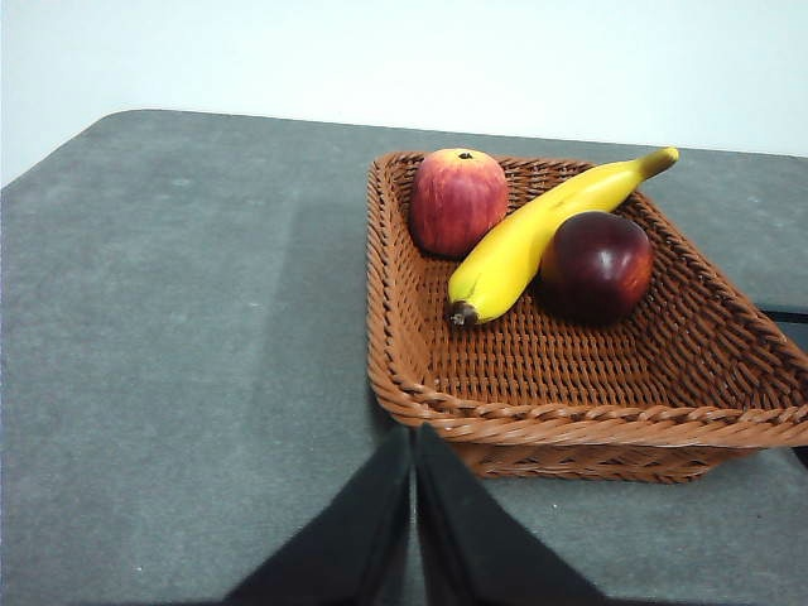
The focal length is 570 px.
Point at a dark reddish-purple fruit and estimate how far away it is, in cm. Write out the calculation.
Location: (596, 264)
Edge pixels: (582, 323), (609, 213)
Size in the image = √((609 - 582)² + (323 - 213)²) = 113 px
Real size ≈ 6.8 cm
Depth = focal length · real size / size in the image = 570 · 6.8 / 113 = 34.3 cm
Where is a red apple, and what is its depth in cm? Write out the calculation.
Location: (457, 201)
Edge pixels: (409, 204), (506, 204)
Size in the image = 506 - 409 = 97 px
Real size ≈ 6.8 cm
Depth = focal length · real size / size in the image = 570 · 6.8 / 97 = 40.0 cm
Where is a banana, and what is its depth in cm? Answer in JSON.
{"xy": [537, 230], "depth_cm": 37.0}
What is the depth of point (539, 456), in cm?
24.5
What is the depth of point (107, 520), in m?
0.23
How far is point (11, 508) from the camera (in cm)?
23.0
